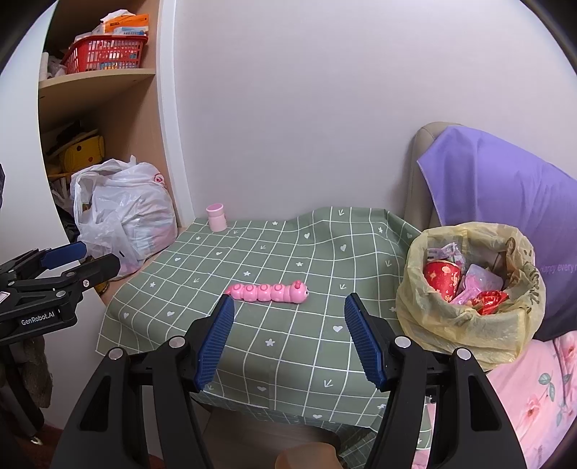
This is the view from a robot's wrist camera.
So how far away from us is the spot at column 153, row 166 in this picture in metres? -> About 0.500 meters.
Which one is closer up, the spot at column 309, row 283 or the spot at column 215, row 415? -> The spot at column 309, row 283 is nearer the lens.
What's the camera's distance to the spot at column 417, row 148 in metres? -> 0.389 meters or so.
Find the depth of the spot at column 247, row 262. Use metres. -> I'd say 0.473 meters.
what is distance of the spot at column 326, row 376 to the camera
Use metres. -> I'd estimate 0.255 meters.
